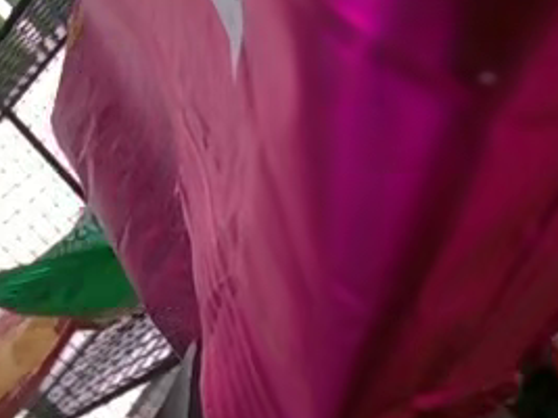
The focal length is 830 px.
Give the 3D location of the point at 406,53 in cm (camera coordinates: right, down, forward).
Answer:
(0.7, -0.9, 4.8)

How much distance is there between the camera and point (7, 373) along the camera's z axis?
14.56 inches

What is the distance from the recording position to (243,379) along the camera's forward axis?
0.06m

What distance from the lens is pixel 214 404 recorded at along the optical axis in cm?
6.4

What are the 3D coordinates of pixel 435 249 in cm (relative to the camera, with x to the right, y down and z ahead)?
(1.0, 0.3, 5.4)

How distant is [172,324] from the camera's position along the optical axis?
120mm

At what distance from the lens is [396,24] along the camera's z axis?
4.8 centimetres

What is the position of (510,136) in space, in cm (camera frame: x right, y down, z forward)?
(1.4, -0.4, 5.1)

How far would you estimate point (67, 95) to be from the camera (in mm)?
144

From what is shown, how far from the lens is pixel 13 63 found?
391 millimetres

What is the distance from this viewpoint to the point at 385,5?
0.156 ft

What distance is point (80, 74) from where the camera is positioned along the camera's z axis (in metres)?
0.14
